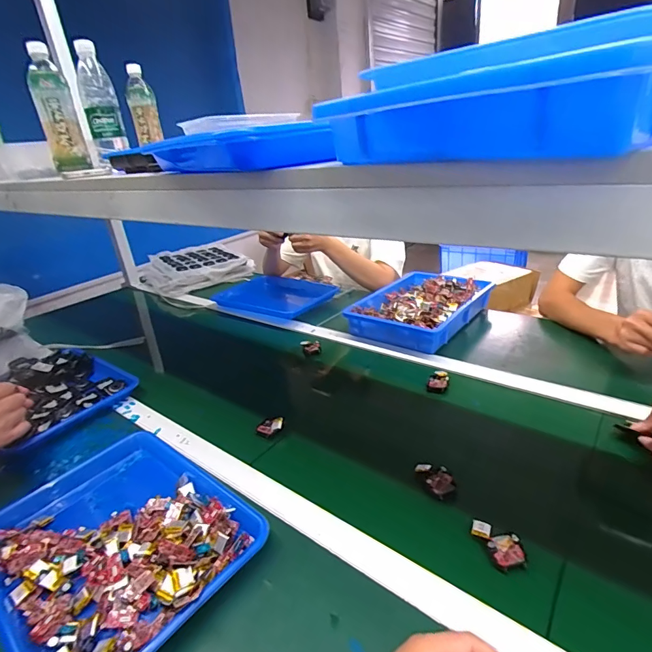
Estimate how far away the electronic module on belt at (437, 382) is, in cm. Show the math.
Endpoints: (426, 382), (449, 382)
Real size ≈ 4.4 cm
Size in pixels = 449 - 426 = 23 px
Focal length ≈ 400 px
Distance = focal length × real size / size in pixels = 400 × 4.4 / 23 = 76.5 cm
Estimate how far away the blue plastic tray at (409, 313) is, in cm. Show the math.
Endpoints: (343, 314), (493, 284)
Real size ≈ 39.4 cm
Size in pixels = √((493 - 343)² + (314 - 284)²) = 153 px
Distance = focal length × real size / size in pixels = 400 × 39.4 / 153 = 103.0 cm
